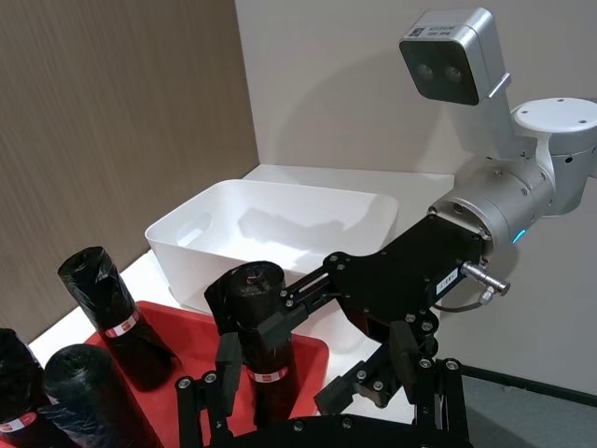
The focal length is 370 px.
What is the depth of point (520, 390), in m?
1.10
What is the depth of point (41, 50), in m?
0.46
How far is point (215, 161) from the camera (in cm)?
81.9
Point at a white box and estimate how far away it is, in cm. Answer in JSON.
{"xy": [237, 223], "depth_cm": 63.2}
